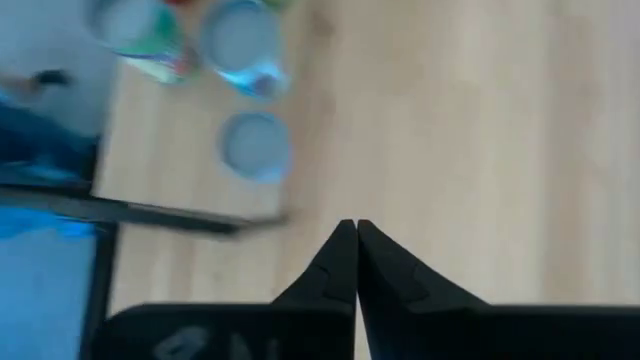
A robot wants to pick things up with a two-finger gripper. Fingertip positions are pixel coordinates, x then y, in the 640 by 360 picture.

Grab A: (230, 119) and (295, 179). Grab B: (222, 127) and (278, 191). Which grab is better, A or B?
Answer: B

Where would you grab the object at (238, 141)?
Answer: [[220, 166], [299, 128]]

